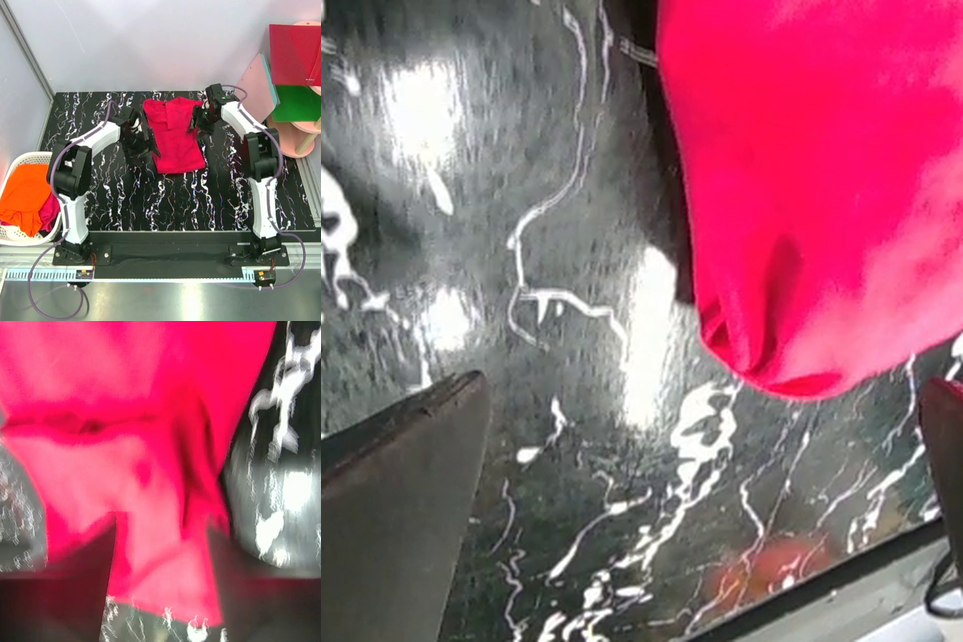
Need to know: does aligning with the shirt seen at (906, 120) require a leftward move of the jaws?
no
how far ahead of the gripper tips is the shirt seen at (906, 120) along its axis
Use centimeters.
4.6
